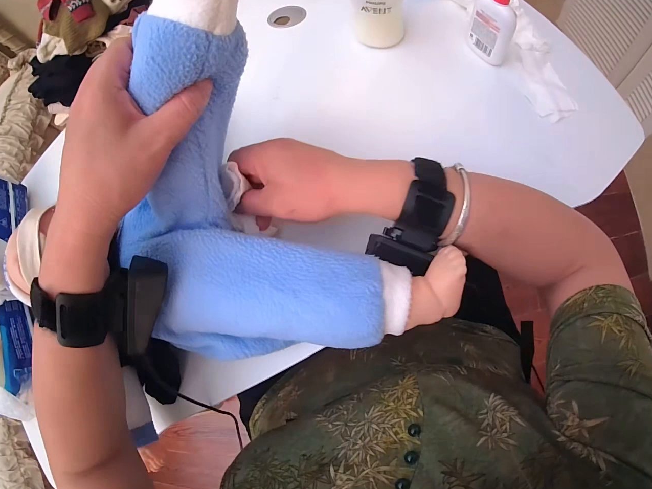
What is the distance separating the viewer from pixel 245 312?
200 millimetres

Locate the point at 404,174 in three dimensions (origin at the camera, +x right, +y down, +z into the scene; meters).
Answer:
(0.057, -0.051, 0.220)

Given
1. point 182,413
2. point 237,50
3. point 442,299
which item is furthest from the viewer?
point 182,413

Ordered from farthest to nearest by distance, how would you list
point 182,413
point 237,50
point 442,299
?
point 182,413 → point 442,299 → point 237,50

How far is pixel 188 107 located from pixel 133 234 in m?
0.123

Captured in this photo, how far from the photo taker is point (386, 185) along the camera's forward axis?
0.223m

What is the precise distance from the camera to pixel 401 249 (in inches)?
9.21

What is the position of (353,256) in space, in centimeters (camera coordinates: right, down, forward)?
(1.9, 0.8, 21.6)

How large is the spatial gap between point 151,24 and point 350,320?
208 millimetres

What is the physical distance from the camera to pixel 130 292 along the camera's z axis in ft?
0.559

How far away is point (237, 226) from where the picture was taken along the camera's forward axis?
269 mm

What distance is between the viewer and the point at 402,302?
0.673 feet

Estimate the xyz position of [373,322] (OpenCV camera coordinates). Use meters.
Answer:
(0.031, 0.050, 0.198)

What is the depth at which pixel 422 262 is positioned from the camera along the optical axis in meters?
0.232

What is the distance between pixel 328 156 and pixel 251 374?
216 mm

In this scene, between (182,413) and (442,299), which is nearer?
(442,299)

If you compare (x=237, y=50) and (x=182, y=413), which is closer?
(x=237, y=50)

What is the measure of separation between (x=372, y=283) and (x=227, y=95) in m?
0.156

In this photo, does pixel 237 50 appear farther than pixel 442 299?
No

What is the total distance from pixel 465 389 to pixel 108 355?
26.1 cm

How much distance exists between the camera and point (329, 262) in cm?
21.1

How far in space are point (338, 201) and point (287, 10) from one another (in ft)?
1.210

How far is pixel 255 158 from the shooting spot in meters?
0.235
